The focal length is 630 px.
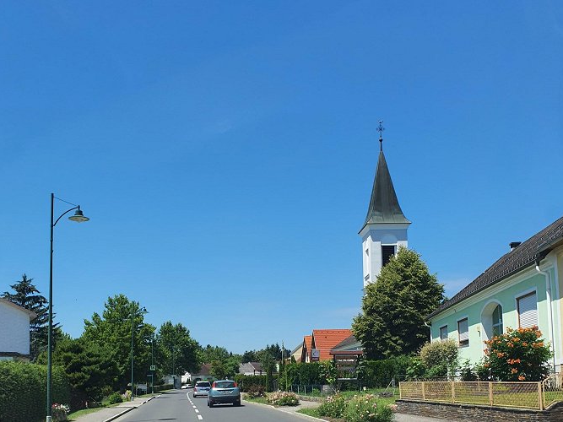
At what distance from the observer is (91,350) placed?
122 ft

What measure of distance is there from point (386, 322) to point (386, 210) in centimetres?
1825

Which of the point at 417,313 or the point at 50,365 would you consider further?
the point at 417,313

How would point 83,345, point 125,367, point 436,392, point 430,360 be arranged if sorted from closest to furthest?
point 436,392 → point 430,360 → point 83,345 → point 125,367

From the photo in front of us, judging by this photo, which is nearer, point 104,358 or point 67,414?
point 67,414

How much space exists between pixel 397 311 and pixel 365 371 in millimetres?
6229

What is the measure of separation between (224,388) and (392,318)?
1241 cm

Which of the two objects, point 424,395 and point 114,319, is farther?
point 114,319

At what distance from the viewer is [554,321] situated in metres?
18.6

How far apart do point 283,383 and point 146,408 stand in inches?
528

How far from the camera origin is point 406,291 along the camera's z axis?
42954 mm

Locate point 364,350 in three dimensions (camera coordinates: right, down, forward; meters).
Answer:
(5.84, 9.87, 44.36)

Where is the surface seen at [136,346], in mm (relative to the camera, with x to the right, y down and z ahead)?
(-16606, 15501, 71779)

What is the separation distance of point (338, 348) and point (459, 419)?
51.1 metres

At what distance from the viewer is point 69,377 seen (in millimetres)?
35850

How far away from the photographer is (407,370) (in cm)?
3182

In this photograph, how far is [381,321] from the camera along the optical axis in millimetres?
42576

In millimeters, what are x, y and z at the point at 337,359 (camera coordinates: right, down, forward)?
(4269, 11351, 48102)

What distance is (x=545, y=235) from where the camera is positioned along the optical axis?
23.0 meters

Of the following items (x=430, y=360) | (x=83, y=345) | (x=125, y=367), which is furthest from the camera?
(x=125, y=367)

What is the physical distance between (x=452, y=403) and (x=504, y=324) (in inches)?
239

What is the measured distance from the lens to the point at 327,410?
22.2 m

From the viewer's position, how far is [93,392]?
3782cm
